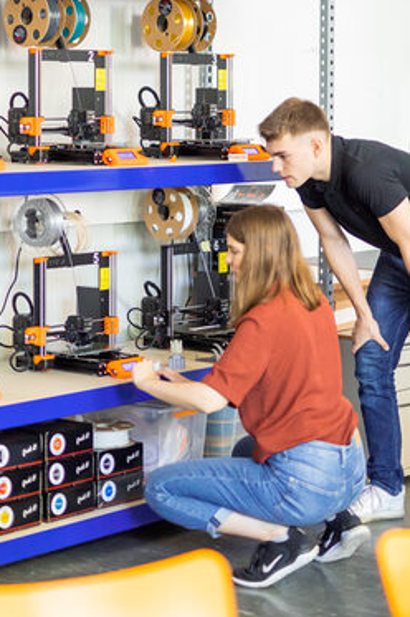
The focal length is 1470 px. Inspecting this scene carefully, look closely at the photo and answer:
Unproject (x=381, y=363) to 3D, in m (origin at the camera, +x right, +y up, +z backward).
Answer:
(0.58, -0.18, -4.94)

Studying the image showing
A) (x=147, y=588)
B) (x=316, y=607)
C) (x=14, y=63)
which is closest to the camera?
(x=147, y=588)

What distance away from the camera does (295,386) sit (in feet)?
13.8

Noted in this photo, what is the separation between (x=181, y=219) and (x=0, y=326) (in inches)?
31.5

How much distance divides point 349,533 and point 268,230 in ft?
3.48

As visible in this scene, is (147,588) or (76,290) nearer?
(147,588)

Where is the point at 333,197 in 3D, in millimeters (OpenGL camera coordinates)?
(404, 349, -4637)

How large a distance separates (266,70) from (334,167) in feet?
5.30

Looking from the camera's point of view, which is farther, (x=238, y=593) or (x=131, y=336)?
(x=131, y=336)

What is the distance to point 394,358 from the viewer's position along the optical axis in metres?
5.00

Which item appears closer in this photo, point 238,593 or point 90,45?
point 238,593

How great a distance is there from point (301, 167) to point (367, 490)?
122 centimetres

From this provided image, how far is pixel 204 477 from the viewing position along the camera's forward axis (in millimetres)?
4382

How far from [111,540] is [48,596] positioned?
2948mm

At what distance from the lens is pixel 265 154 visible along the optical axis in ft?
17.0

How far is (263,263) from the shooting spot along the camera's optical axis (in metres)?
4.19

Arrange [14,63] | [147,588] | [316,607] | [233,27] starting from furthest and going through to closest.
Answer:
[233,27] → [14,63] → [316,607] → [147,588]

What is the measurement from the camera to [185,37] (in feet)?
17.1

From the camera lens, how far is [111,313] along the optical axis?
4.96m

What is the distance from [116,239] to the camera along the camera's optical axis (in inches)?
215

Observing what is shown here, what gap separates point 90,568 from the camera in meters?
4.57

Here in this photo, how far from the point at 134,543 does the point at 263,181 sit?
1305mm

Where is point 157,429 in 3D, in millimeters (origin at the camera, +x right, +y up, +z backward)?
(-164, -416, -5126)
